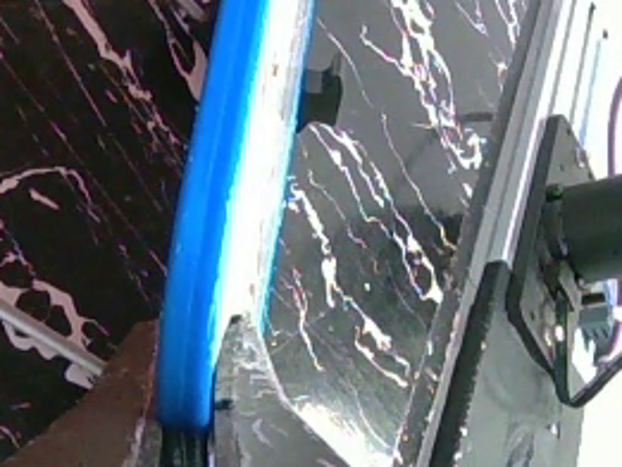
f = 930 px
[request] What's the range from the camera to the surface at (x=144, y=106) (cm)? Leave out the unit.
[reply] 32.3
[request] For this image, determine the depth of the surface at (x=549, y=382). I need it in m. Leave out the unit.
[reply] 0.557
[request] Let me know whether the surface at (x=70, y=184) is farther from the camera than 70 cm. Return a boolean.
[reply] False
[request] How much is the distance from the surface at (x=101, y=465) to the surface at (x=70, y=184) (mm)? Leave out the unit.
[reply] 207
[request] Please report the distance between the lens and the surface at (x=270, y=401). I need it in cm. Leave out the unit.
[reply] 11.6
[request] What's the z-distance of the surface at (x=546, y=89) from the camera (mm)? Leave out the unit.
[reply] 679
